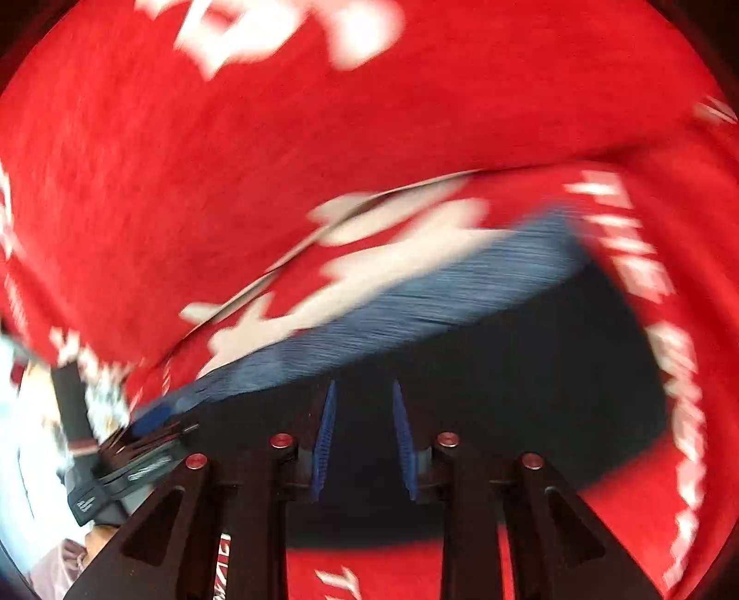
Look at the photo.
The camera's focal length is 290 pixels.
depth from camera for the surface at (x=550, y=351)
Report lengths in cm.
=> 12.5 centimeters
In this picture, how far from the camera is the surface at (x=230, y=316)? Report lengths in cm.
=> 30.5 centimeters
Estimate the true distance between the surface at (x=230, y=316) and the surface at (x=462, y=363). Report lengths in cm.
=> 26.2 centimeters
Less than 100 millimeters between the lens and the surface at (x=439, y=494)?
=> Yes
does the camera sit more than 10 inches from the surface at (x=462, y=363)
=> No
